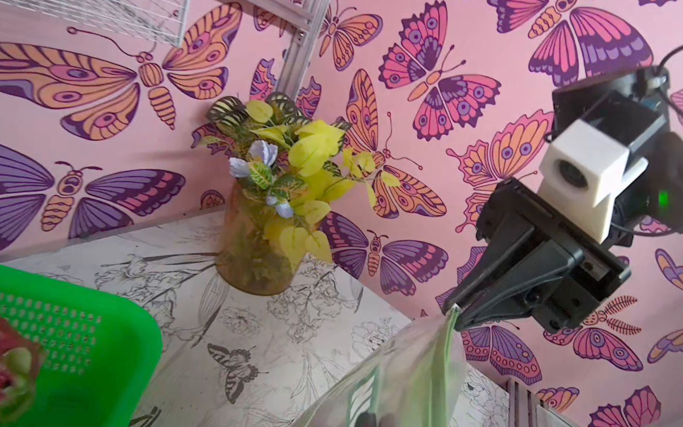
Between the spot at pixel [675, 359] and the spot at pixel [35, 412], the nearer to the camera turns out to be the spot at pixel [35, 412].
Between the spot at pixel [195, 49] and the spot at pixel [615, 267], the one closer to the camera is the spot at pixel [615, 267].
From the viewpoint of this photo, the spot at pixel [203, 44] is 0.612 m away.
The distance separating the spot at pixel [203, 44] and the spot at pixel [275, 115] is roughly 0.150 m.
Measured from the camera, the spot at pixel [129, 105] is 0.563 m away.
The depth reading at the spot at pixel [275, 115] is 0.621 m.
